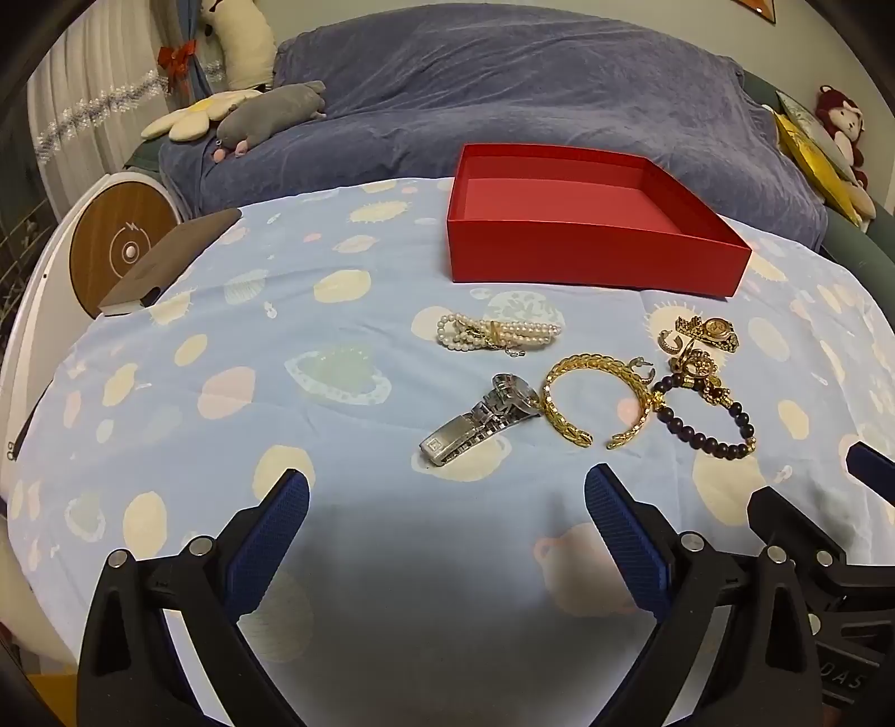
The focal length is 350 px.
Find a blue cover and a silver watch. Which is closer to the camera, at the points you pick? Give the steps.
Blue cover: at (418, 81), depth ≈ 86.8 cm
Silver watch: at (510, 402), depth ≈ 15.6 cm
Compare the depths: 15.6 < 86.8
Closer to the camera: silver watch
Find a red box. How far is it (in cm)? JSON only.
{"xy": [536, 213], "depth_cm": 31.1}
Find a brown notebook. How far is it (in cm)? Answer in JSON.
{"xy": [188, 236], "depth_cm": 34.8}
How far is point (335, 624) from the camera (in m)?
0.106
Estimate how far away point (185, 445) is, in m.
0.162
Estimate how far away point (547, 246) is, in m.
0.210
